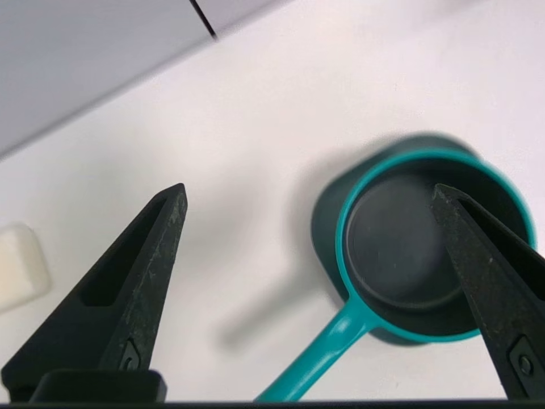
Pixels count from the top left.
**Question:** Estimate the real-world distance between the saucepan at (398, 249) and point (250, 382).
**Answer:** 158 mm

**Question:** Is the camera closer to point (261, 295) than to point (456, 249)?
**Answer:** nope

**Question:** Along the viewing direction, how far away is the saucepan at (398, 249)?
**Answer:** 277 mm

**Question:** For this image, determine the depth of point (269, 134).
**Answer:** 309 mm

**Question:** Tell me how far it is between point (288, 328) and point (374, 150).
**Answer:** 159 mm

**Question:** Q: distance between point (269, 134) and point (403, 130)?
**Answer:** 108 mm

**Question:** Find the distance between point (250, 382) and the camera.
**Answer:** 293 mm

**Question:** Depth of point (403, 130) from the viewer?
**Answer:** 291 mm

